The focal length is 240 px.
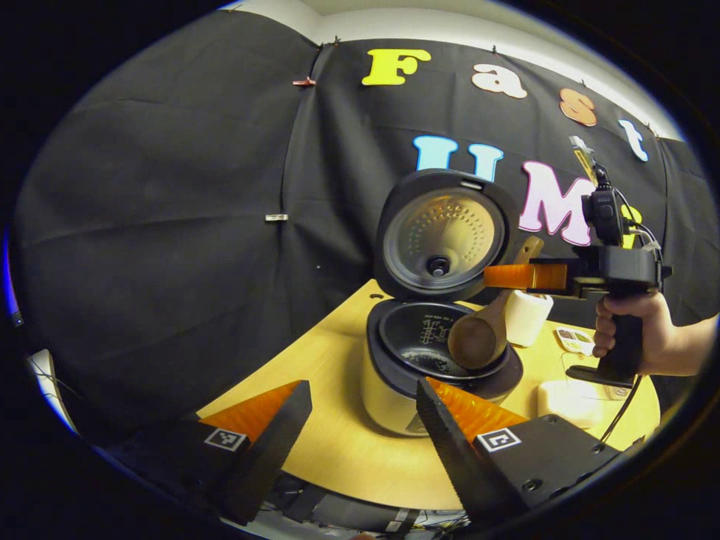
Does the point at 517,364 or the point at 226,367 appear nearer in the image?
the point at 517,364

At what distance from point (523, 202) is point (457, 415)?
0.89 m

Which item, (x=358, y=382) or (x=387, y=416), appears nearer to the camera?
(x=387, y=416)

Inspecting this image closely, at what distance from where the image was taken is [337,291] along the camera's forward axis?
1.02 metres

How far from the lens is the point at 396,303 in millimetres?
425

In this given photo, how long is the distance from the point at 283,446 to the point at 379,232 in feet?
1.07

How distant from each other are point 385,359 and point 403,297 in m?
0.17

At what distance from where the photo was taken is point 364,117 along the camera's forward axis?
2.611 feet

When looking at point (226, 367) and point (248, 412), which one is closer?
point (248, 412)

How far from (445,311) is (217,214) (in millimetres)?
712

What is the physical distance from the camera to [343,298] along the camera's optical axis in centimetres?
102.5

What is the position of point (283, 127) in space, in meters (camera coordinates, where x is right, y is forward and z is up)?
(-0.310, 0.768, 0.653)

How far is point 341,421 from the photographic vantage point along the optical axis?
0.30 metres

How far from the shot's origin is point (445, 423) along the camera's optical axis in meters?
0.08

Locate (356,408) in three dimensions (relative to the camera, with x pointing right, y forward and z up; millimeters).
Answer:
(-7, 335, -259)

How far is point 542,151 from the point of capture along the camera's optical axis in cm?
59.7

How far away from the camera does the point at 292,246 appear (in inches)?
38.33

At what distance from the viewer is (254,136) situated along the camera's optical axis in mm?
662

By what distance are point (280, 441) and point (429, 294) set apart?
1.254 ft

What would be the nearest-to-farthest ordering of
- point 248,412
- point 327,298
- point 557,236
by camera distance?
point 248,412
point 557,236
point 327,298

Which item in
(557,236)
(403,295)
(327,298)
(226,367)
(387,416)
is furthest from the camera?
(327,298)

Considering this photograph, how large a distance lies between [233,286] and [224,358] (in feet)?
1.08

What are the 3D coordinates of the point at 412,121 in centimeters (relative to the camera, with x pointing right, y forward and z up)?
(20.0, 74.3, 65.5)
